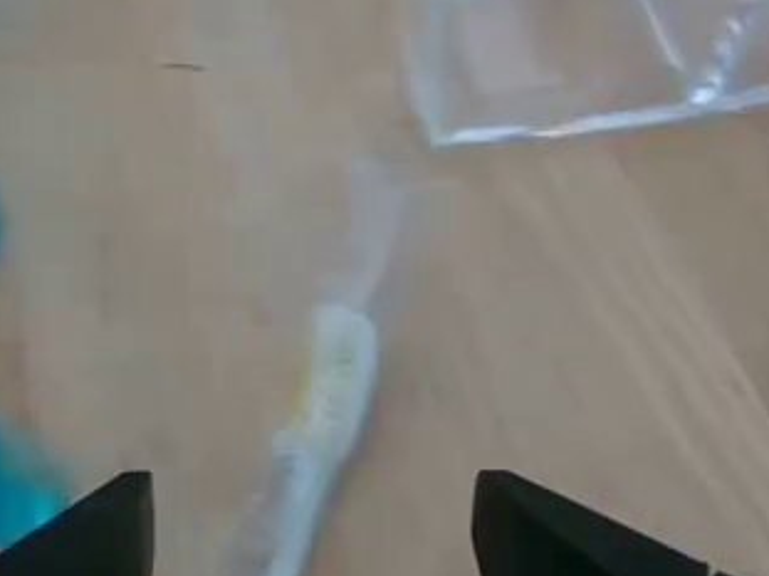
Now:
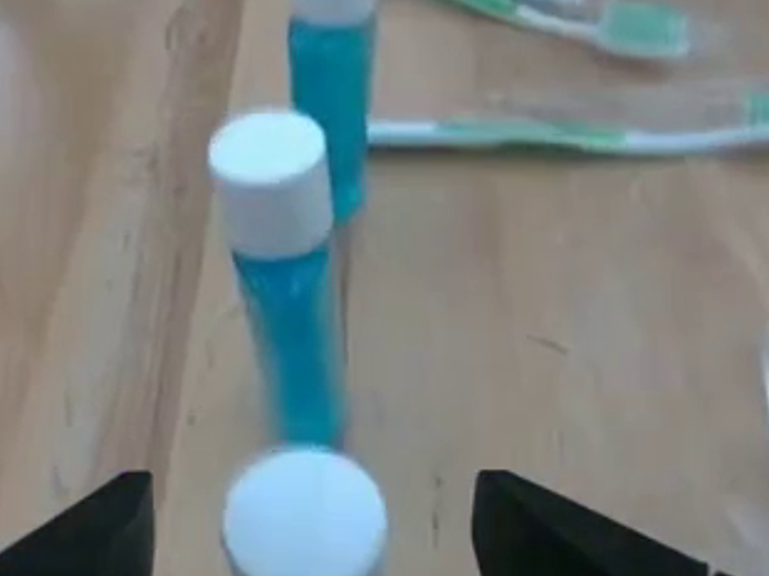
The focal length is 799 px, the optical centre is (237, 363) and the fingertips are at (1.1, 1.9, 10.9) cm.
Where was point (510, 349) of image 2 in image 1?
[147, 86]
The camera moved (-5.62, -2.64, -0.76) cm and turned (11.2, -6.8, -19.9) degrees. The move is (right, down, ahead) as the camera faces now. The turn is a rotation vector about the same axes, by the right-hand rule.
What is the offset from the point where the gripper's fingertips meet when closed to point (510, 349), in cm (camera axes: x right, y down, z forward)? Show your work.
In image 1: (147, 86)
Lens distortion: small
Corrected for the turn = (147, 86) rotated by (-11.2, 6.8, 19.9) degrees = (311, 252)
Shift in x = 311 - 510 = -199 px
Pixels from centre = 311 - 237 = 74 px
Depth = (focal length × move right - pixels from centre × move ahead) / shift = (799 × (-5.62) - 74 × (-0.76)) / (-199) = (-4490.38 - (-56.24)) / (-199) = -4434.14 / (-199) = 22.3 cm
Right of the camera = (x - centre x) × depth / focal length = (510 - 237) × 22.3 / 799 = 7.6 cm
Down from the camera = (y - centre y) × depth / focal length = (349 - 363) × 22.3 / 799 = -0.4 cm
Offset = (right, down, depth) - fingertips = (7.6, -0.4, 22.3) - (1.1, 1.9, 10.9) = (6.5, -2.3, 11.4) cm
Between the fingers? no
